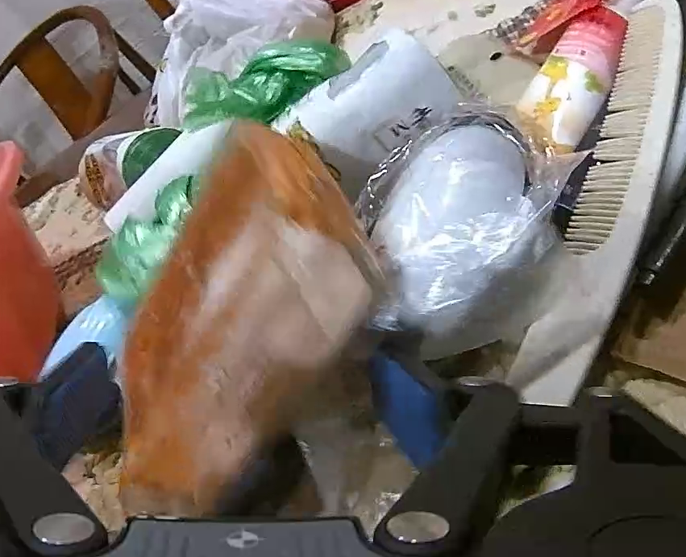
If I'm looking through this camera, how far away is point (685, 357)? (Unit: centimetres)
14.3 cm

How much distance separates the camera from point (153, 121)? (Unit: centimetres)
42.3 cm

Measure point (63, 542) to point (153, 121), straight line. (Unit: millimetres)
412 mm

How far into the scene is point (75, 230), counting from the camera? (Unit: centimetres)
47.1 cm

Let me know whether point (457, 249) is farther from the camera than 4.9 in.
yes

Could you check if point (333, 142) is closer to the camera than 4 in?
no

